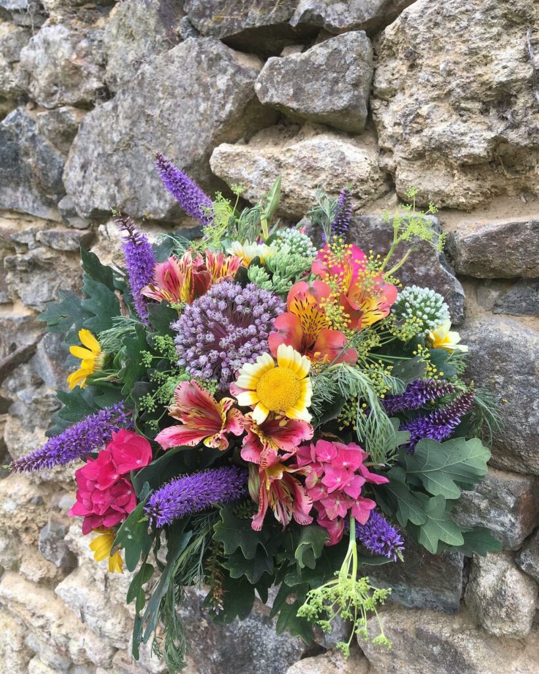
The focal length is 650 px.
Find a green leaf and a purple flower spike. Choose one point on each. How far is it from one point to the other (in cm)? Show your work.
Green leaf: at (135, 533), depth ≈ 47.4 cm
Purple flower spike: at (76, 440), depth ≈ 51.9 cm
Offset in the image plane ≈ 8.3 cm
Depth offset = 51.9 - 47.4 = 4.5 cm
Distance = √(offset in the image plane² + depth offset²) = √(8.3² + 4.5²) = 9.4 cm
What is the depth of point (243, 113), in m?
0.715
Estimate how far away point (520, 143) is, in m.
0.562
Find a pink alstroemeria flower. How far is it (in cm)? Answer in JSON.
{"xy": [201, 418], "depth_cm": 48.3}
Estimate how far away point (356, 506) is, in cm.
48.1
